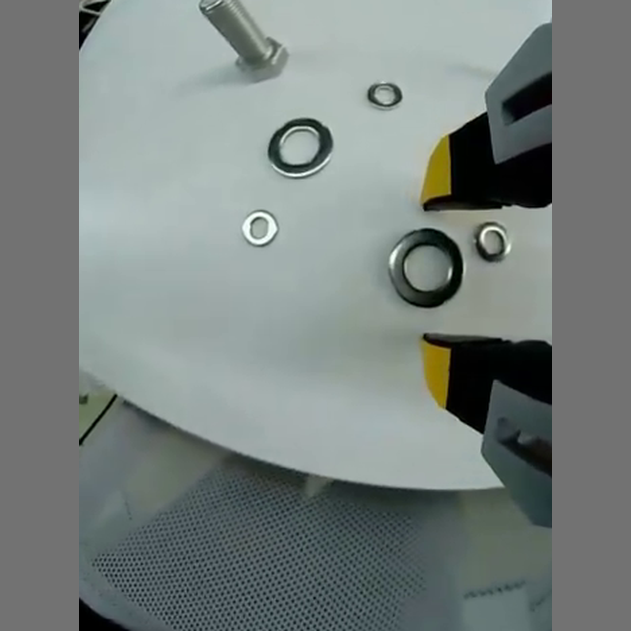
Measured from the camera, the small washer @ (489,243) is 11.1 centimeters away.
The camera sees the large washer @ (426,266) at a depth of 12.0 centimeters.
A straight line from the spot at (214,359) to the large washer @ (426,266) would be 12.2 centimeters long.
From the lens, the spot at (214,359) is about 15.6 centimeters away.
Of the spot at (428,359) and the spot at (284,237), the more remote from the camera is the spot at (284,237).
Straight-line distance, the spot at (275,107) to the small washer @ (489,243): 13.2 centimeters.
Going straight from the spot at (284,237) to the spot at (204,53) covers 16.4 centimeters.
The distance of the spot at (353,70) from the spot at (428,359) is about 14.8 centimeters.
